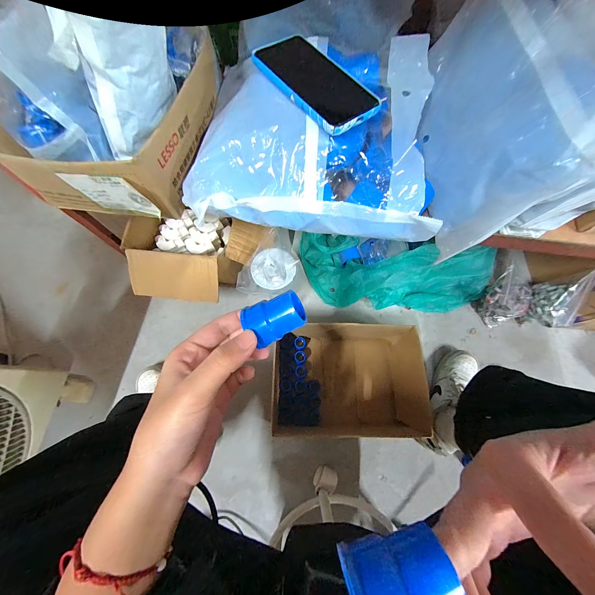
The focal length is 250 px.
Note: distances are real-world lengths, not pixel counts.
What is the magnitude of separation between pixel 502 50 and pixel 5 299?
1.122 meters

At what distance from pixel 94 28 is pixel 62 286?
72.5 cm

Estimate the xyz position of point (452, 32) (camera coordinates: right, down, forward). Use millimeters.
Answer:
(191, -326, 308)

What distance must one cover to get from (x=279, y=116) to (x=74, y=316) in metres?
0.748

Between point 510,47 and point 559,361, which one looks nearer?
point 510,47

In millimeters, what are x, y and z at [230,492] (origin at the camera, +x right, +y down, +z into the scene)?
(-142, 415, 530)

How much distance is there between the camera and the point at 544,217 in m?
0.327

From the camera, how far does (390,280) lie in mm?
562

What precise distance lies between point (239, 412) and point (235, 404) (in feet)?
0.061

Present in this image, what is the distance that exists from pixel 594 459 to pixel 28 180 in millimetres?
551

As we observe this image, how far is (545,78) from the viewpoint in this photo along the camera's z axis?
0.229 m

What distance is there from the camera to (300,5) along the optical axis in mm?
311

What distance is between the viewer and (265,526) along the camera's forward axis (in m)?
0.511

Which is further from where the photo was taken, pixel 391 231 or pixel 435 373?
pixel 435 373

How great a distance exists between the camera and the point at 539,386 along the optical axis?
361 mm

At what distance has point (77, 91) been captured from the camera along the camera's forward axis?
279mm

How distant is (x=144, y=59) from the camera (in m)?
0.221

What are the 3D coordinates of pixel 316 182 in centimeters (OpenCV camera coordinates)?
(2.3, -13.9, 30.1)

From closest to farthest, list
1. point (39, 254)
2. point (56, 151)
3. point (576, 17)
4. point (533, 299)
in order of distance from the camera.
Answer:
1. point (576, 17)
2. point (56, 151)
3. point (533, 299)
4. point (39, 254)

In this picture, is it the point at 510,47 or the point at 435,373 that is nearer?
the point at 510,47

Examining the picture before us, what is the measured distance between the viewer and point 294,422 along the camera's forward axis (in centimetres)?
55.3

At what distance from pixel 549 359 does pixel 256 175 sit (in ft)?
2.676

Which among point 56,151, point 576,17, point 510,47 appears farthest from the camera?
point 56,151
